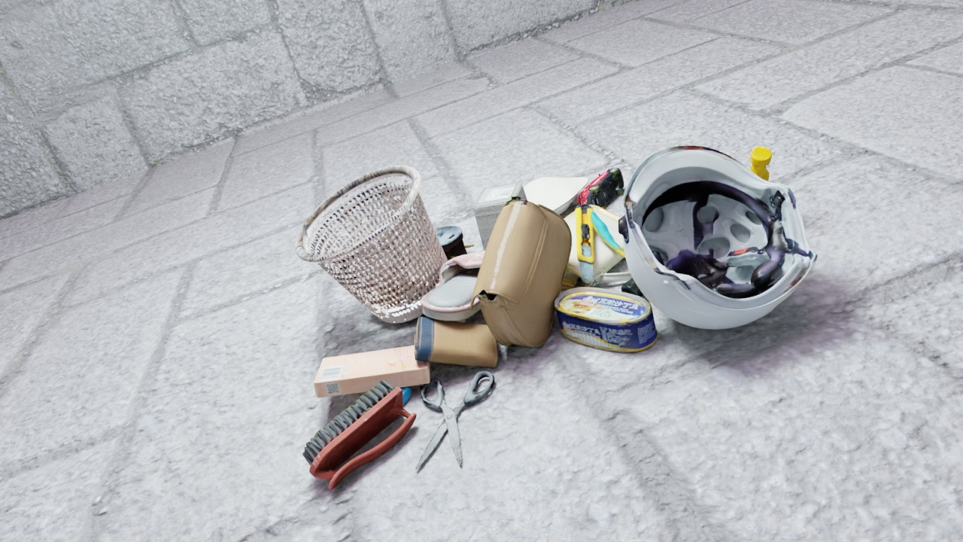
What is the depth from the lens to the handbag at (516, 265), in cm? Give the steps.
Edges: (538, 204), (503, 344)
Real size parallel to the image plane ≈ 20.5 cm
Apparent size = √((538 − 503)² + (344 − 204)²) = 144 px
Focal length ≈ 690 px
Distance = focal length × real size ÷ apparent size = 690 × 20.5 ÷ 144 = 98.2 cm
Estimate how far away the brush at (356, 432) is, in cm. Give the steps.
Edges: (309, 471), (402, 393)
Real size parallel to the image plane ≈ 15.1 cm
Apparent size = √((402 − 309)² + (471 − 393)²) = 121 px
Distance = focal length × real size ÷ apparent size = 690 × 15.1 ÷ 121 = 86.1 cm
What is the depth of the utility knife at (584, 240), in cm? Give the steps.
Edges: (584, 205), (586, 284)
Real size parallel to the image plane ≈ 12.2 cm
Apparent size = √((586 − 584)² + (284 − 205)²) = 79 px
Distance = focal length × real size ÷ apparent size = 690 × 12.2 ÷ 79 = 106.6 cm
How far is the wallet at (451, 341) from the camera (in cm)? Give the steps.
Edges: (414, 339), (498, 350)
Real size parallel to the image plane ≈ 11.9 cm
Apparent size = √((498 − 414)² + (350 − 339)²) = 85 px
Distance = focal length × real size ÷ apparent size = 690 × 11.9 ÷ 85 = 96.6 cm
